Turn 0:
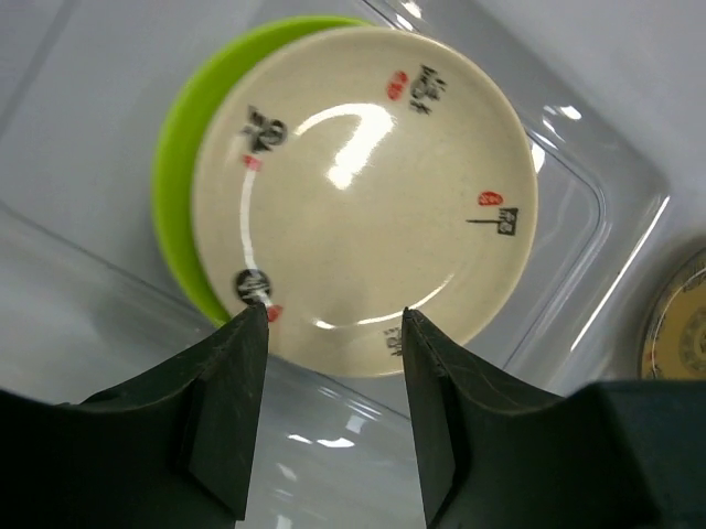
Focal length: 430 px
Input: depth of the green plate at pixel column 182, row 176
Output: 17.5 cm
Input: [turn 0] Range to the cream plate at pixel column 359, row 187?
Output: 19.7 cm
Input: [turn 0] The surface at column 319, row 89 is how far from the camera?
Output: 18.0 cm
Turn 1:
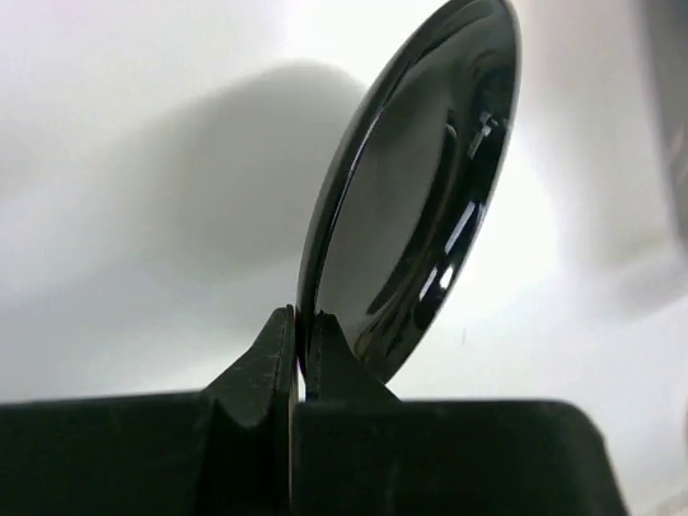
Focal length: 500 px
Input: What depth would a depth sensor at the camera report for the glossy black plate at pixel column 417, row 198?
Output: 18.1 cm
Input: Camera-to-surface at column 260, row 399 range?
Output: 8.2 cm
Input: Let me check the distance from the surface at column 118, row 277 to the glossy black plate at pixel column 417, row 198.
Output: 17.9 cm
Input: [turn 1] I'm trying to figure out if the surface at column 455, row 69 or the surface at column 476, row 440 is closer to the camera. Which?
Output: The surface at column 476, row 440
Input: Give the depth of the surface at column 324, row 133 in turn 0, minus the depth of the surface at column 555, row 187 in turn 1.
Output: -13.9 cm
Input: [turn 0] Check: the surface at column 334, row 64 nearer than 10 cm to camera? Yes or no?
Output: No
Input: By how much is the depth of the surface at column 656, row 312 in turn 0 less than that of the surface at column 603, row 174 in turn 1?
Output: 5.8 cm
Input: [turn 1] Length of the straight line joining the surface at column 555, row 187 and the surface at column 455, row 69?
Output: 19.4 cm
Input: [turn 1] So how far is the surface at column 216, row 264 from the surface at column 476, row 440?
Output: 26.4 cm
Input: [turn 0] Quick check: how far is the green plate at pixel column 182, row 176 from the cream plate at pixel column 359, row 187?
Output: 7.5 cm
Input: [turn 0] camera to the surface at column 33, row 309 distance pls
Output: 20.7 cm
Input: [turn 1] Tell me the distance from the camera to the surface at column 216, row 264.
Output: 28.3 cm
